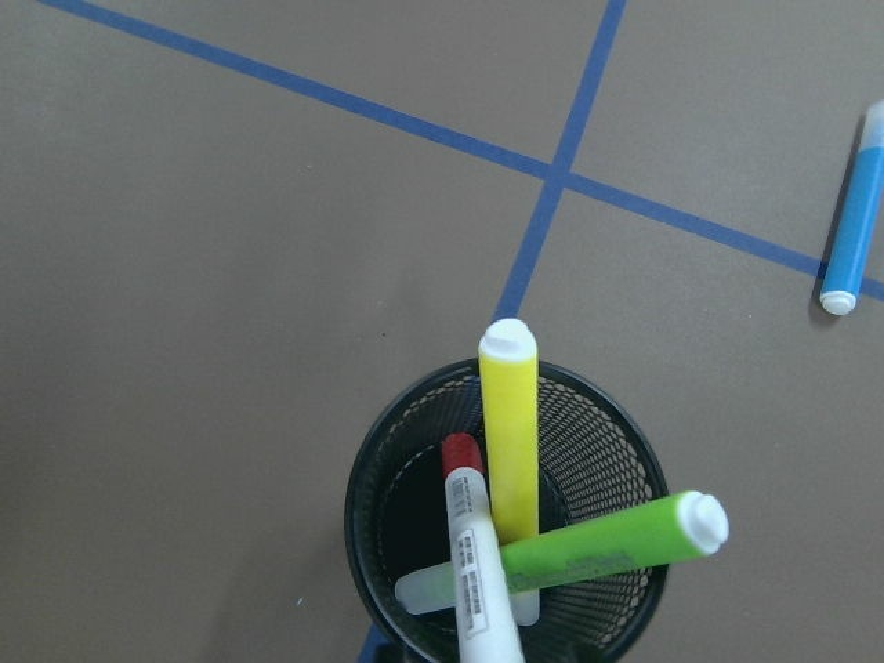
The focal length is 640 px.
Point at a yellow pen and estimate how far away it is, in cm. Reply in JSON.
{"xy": [507, 346], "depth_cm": 16.9}
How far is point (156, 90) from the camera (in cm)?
32.9
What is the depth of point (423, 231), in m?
0.311
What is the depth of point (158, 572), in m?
0.252
